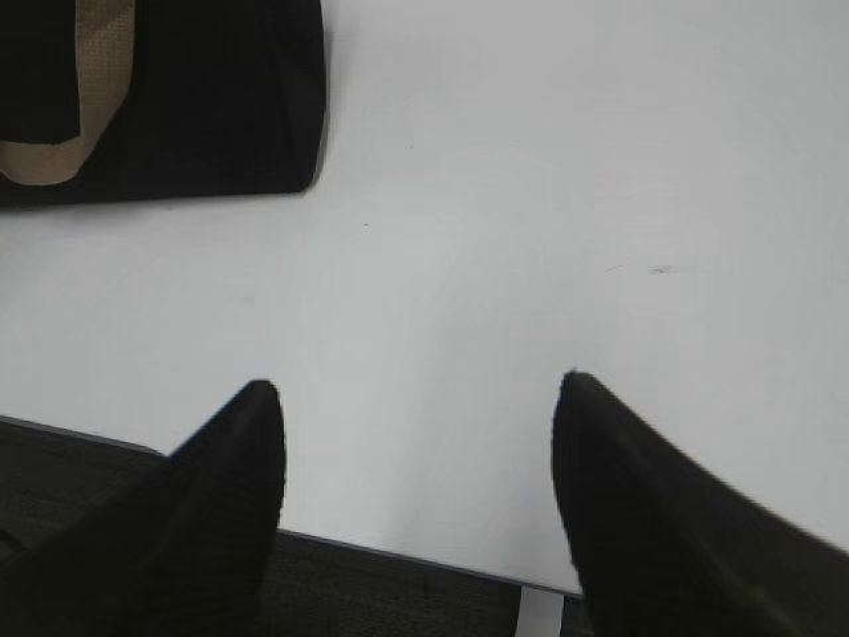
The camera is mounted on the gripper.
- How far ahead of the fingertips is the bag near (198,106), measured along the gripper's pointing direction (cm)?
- It's 27.5 centimeters.
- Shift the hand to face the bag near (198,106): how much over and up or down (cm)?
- 11.8 centimeters to the left and 1.8 centimeters up, roughly.
